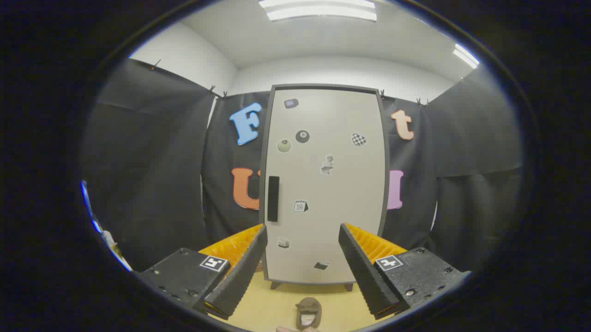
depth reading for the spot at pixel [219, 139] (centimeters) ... 80.2
